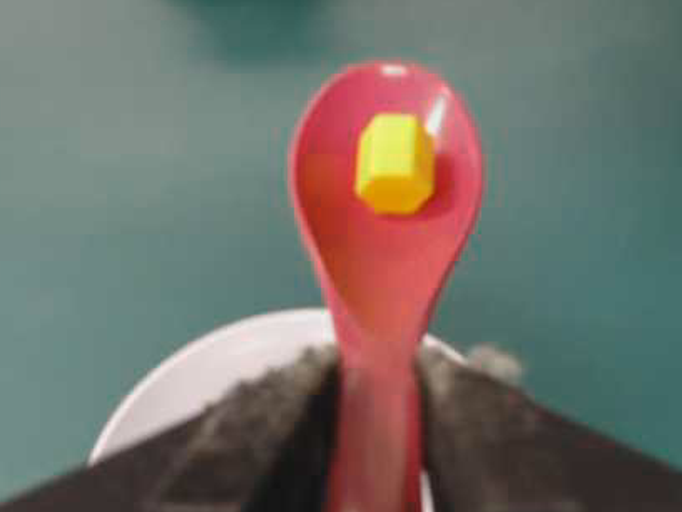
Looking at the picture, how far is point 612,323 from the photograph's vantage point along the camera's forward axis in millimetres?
458

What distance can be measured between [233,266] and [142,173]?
0.228ft

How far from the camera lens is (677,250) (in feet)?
1.57

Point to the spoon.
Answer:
(388, 248)

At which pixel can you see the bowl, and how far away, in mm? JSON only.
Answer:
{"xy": [186, 390], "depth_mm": 382}

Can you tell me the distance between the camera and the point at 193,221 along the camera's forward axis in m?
0.49

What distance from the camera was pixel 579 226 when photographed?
0.49 m

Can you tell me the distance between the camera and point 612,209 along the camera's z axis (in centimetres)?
49.4

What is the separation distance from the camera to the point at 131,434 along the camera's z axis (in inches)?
14.50

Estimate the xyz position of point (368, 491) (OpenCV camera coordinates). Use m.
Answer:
(0.004, 0.033, 0.152)

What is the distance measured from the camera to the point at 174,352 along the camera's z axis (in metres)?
0.46

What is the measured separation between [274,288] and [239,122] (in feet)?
0.32

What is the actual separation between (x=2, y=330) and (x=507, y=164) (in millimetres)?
238

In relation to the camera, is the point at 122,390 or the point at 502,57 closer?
the point at 122,390

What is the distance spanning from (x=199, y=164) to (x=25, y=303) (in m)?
0.10

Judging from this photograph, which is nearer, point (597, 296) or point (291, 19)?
point (597, 296)

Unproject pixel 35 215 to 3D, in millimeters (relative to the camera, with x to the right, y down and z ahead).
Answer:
(-137, -18, 499)

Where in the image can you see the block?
(396, 164)

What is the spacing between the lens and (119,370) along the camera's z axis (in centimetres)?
45.4
